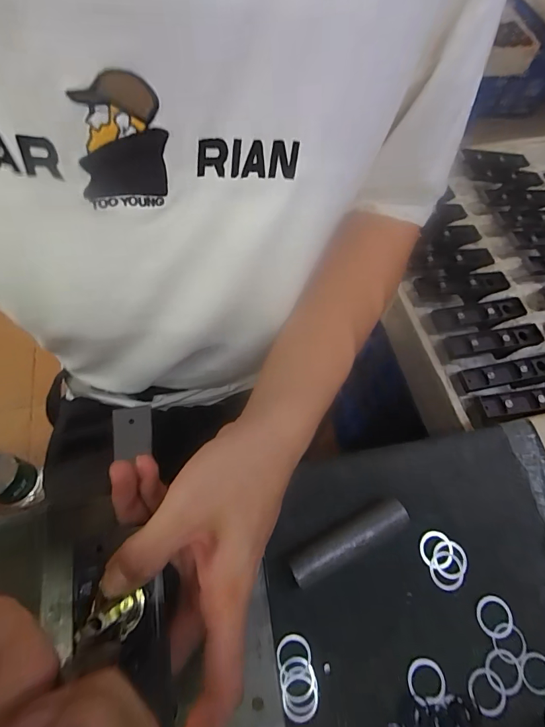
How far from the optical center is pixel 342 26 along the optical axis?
177 millimetres

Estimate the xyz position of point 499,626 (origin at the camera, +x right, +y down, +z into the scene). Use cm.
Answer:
(16.3, 18.9, 28.4)

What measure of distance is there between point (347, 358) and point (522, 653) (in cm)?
24.1

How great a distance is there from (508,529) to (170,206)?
1.101 ft

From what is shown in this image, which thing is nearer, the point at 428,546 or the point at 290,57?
the point at 290,57

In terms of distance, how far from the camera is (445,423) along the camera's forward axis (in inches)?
20.04

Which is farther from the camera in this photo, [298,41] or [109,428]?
[109,428]

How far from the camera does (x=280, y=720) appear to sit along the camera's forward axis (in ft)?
0.788

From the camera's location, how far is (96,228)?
0.208m

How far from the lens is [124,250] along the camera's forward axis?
0.744ft

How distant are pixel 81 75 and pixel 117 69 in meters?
0.014

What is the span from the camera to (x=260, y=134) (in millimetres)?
195

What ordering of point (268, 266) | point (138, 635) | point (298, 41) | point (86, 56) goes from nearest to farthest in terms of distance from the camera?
point (86, 56), point (298, 41), point (138, 635), point (268, 266)

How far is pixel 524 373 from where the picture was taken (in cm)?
52.3

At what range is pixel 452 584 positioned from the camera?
0.955 feet

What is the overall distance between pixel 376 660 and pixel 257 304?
0.860ft

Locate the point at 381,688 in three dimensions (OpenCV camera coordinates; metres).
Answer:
(0.074, 0.218, 0.265)

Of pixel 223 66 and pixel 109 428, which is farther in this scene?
pixel 109 428

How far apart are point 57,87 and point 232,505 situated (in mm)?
197

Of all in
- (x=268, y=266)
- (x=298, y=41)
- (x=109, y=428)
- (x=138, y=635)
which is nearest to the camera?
(x=298, y=41)

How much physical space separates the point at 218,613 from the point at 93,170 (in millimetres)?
220

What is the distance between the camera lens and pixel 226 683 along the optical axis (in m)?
0.187

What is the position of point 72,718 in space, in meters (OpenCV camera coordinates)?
(-0.061, 0.108, 0.120)
